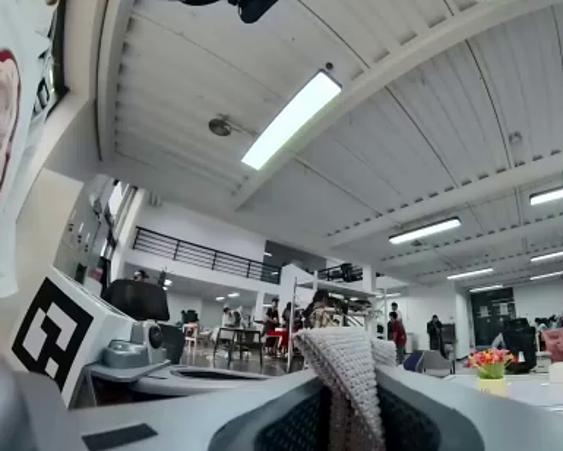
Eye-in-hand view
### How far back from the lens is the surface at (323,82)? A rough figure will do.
Somewhere near 56 inches.

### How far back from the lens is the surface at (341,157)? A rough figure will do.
Somewhere near 100 inches.

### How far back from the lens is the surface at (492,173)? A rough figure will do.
Somewhere near 78 inches.

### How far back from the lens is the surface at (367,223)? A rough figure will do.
Somewhere near 147 inches.

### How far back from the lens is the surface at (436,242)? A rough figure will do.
Somewhere near 159 inches.

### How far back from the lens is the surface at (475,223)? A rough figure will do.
Somewhere near 120 inches.

